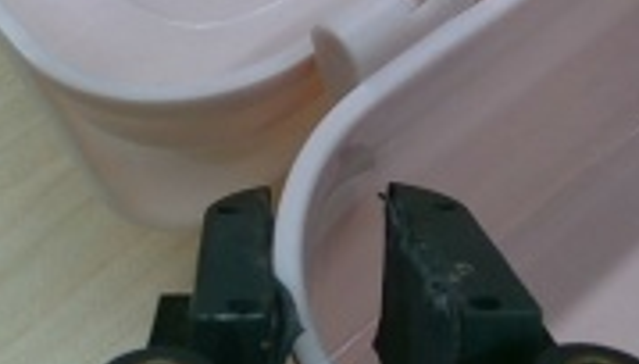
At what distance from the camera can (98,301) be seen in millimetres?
207

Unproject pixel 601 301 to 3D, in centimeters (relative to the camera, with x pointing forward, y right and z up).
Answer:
(21.0, 7.4, -3.2)

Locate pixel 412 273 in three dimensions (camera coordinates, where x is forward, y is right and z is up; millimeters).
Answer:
(89, 10, -10)

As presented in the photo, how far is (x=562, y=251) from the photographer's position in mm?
214

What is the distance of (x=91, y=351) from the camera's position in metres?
0.201

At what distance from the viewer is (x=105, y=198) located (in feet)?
0.710

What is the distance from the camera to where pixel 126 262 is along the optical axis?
8.38 inches

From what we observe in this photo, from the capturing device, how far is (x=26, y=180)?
0.223 m

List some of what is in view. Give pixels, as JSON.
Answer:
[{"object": "white hinge", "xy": [394, 12]}]

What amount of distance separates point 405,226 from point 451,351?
0.022 m

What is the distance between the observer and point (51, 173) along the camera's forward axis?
0.224m

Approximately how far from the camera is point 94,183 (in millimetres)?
223
